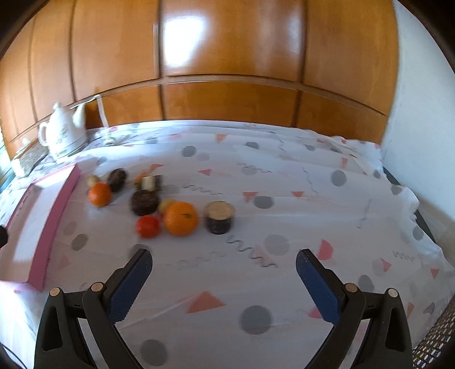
With the camera held level facing north, which way from centre lies the dark fruit at x=116, y=180, west or east?
Answer: west
Measured horizontally, which side edge of the photo is a longer distance from the dark fruit at x=116, y=180: left or right?
Answer: right
To centre the red fruit at x=147, y=226 in view, should the wrist camera pan right or left?
Answer: left
To fix the centring error on the red fruit at x=147, y=226, should the camera be rotated right or left?
Answer: left
